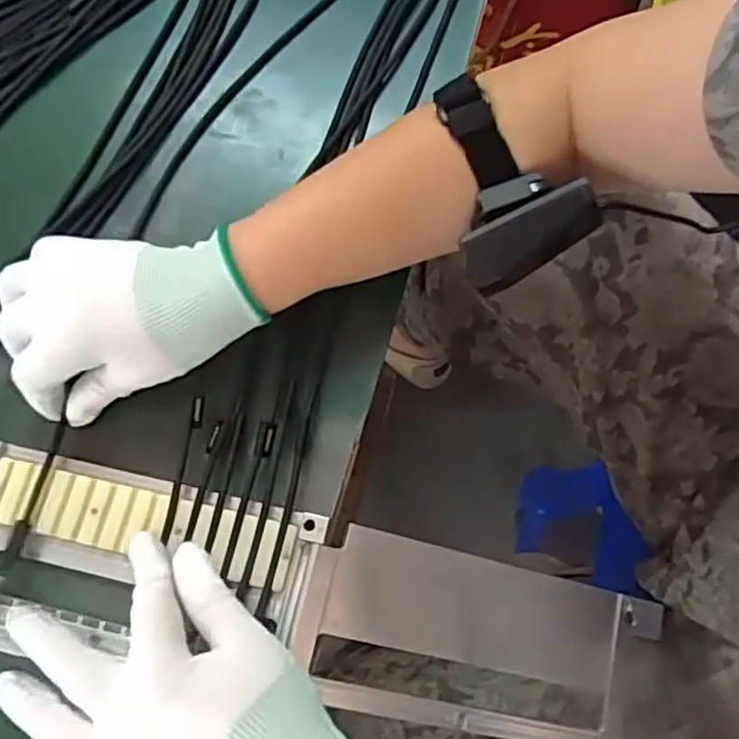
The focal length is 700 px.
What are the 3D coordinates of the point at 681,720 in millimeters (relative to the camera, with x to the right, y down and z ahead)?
(206, 232, 450)

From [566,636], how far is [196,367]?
257 mm

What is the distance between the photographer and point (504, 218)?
13.66 inches

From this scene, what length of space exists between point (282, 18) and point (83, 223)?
192 mm

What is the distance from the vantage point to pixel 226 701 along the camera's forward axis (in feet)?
1.00

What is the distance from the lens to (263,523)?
37.2 centimetres

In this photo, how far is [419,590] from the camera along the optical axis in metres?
0.37

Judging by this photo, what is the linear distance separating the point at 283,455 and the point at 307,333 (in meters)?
0.07

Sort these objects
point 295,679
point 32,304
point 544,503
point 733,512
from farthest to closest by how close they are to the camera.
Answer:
1. point 544,503
2. point 733,512
3. point 32,304
4. point 295,679

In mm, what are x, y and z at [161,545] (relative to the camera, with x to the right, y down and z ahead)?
(-105, 89, 358)

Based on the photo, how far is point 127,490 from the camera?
38.2 centimetres

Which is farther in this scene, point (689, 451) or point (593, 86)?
point (689, 451)

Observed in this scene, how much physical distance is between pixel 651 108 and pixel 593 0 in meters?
0.42

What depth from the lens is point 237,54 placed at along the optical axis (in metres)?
0.47

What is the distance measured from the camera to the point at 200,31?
0.48 m

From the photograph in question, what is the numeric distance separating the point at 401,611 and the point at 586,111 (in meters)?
0.27

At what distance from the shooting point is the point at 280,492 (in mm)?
377

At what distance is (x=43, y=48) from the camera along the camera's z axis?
0.48 m

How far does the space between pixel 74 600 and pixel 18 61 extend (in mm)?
352

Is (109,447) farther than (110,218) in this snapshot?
No

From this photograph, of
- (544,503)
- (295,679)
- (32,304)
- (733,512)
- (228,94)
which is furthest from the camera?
(544,503)

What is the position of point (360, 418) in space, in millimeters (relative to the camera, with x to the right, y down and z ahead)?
(-5, 28, 391)
